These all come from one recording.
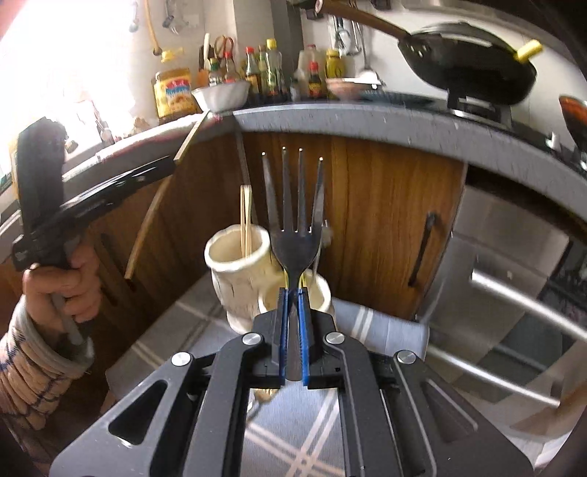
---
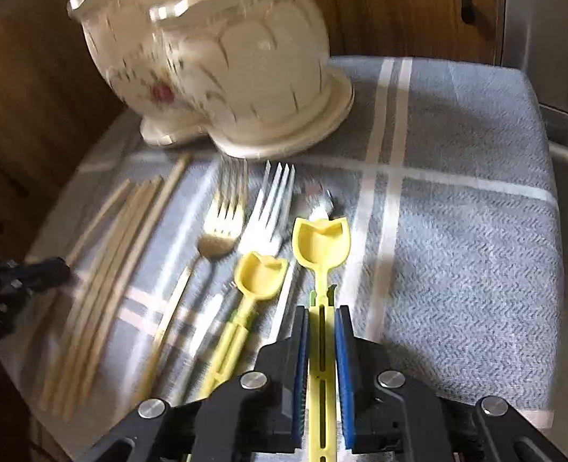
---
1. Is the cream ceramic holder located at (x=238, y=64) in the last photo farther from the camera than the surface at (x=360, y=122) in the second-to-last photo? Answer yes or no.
no
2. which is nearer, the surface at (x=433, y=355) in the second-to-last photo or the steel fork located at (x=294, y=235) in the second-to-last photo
the steel fork located at (x=294, y=235) in the second-to-last photo
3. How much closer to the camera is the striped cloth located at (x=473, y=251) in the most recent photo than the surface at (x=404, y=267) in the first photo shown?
0.230m
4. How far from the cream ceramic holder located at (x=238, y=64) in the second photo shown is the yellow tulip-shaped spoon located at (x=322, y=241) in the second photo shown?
0.092m
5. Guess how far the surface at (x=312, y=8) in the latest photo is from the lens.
0.145m
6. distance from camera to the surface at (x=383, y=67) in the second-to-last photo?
0.606m
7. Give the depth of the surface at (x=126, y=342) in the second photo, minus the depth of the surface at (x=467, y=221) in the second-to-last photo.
-0.070m
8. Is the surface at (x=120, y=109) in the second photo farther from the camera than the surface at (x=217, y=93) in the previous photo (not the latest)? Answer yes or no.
no
